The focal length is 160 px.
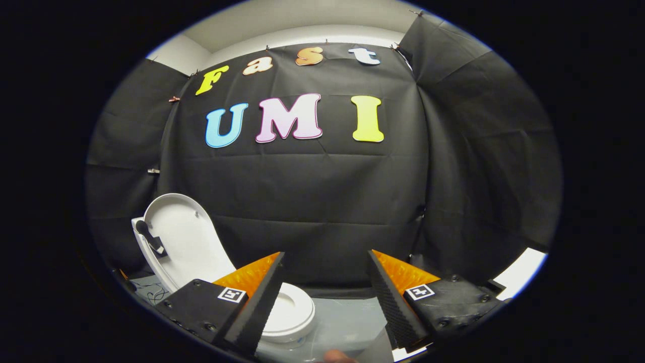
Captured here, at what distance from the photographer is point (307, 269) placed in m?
0.824

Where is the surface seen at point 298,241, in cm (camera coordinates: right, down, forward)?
(-14.8, 32.1, 82.3)

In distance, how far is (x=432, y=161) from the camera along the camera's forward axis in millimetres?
817

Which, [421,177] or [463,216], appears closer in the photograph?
[463,216]

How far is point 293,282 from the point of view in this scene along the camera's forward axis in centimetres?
82.8

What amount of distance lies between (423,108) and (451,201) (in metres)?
0.722

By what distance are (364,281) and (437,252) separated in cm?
46.4

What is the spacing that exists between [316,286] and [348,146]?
955mm

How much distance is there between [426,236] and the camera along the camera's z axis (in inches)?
30.14

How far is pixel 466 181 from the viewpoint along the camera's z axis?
602 mm

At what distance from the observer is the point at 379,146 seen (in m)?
0.843

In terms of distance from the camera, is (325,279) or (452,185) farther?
(325,279)

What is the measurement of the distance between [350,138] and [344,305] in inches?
43.59

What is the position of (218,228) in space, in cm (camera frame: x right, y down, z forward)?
(-66.1, 28.0, 82.8)

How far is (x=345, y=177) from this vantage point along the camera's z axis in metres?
0.834

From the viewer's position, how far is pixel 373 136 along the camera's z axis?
0.849m

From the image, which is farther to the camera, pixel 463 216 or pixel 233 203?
pixel 233 203
